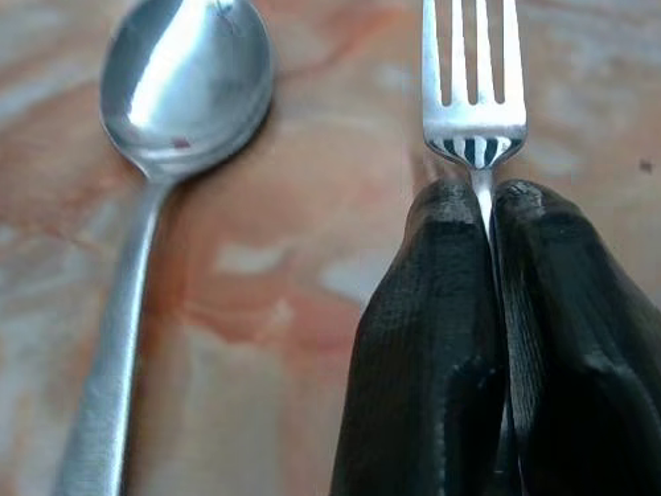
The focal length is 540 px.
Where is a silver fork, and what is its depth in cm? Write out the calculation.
Position in the image: (476, 135)
Edge pixels: (424, 113), (525, 107)
Apparent size = sqrt((525 - 424)**2 + (113 - 107)**2) = 101 px
Real size ~ 2.7 cm
Distance = focal length * real size / apparent size = 540 * 2.7 / 101 = 14.4 cm
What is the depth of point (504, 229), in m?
0.091
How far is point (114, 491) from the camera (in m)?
0.083
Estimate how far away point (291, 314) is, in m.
0.105
